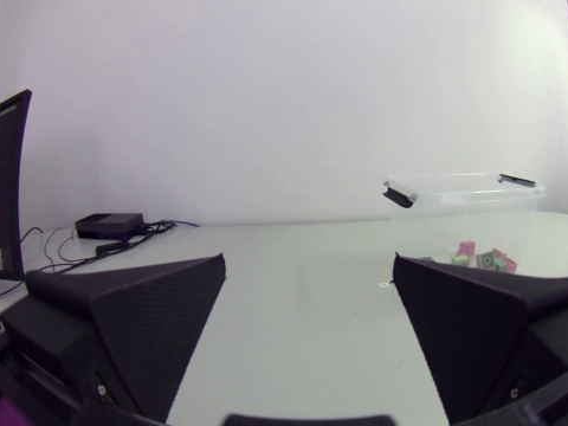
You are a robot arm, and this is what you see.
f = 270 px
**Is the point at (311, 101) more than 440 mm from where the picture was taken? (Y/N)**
Y

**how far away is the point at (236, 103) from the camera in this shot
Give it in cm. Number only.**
73.1

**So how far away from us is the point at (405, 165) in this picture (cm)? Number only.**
74.8

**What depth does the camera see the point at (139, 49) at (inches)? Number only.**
27.1

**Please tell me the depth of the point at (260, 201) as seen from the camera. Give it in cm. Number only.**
80.9

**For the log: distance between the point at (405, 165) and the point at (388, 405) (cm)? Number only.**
69.5

